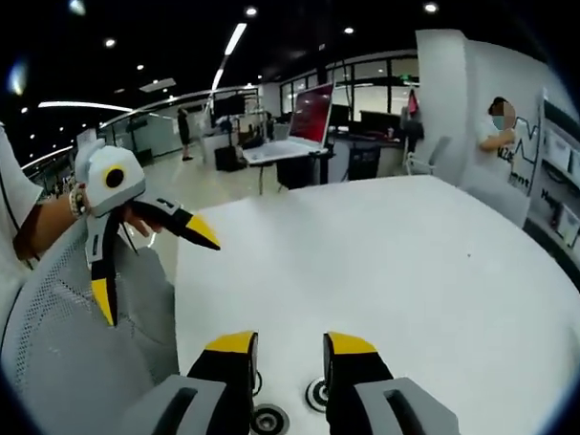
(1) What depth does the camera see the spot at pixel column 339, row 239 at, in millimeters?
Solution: approximately 394mm
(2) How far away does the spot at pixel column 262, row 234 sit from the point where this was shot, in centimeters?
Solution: approximately 41.6cm
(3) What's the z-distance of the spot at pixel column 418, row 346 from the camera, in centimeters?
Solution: approximately 18.3cm
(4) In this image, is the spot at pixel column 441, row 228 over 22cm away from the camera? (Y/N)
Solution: Y
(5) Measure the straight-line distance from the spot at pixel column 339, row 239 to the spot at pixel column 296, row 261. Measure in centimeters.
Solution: approximately 10.7cm
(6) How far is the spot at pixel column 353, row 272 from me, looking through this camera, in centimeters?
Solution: approximately 31.2cm
